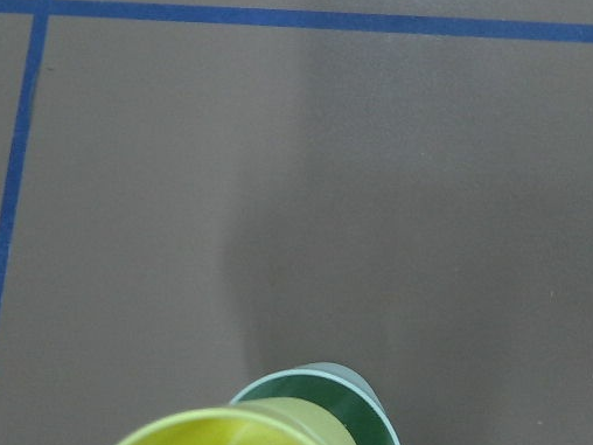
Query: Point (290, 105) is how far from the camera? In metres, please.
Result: About 0.305 m.
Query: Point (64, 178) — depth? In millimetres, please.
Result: 321 mm, roughly.
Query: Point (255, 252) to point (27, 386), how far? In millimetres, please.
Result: It's about 151 mm.
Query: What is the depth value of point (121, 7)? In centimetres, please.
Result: The camera is 32.6 cm from point (121, 7).
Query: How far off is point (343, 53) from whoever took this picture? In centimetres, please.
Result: Depth: 30.3 cm.
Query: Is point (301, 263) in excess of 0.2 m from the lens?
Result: Yes.
